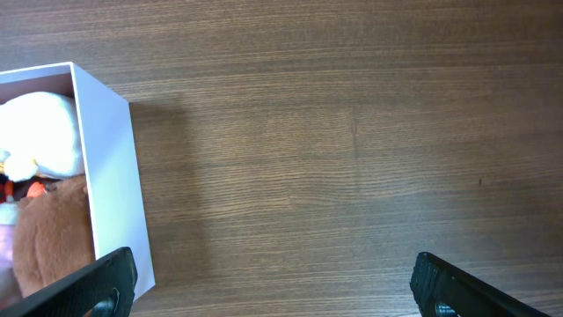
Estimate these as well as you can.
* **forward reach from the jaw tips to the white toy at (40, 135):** 5.3 inches
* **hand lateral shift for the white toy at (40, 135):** Left 7.3 inches
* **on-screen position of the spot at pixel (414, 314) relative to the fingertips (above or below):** Below
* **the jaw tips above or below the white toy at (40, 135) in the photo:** Below
